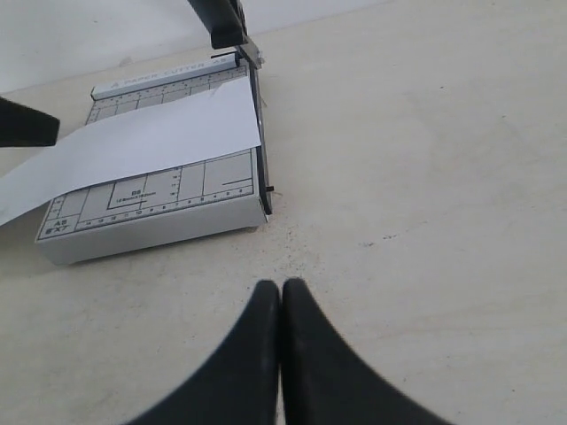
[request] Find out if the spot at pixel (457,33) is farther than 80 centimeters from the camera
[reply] no
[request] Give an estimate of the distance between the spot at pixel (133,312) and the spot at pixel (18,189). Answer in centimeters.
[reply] 16.5
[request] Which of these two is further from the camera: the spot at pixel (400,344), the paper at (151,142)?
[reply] paper at (151,142)
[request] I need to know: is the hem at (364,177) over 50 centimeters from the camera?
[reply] no hem visible
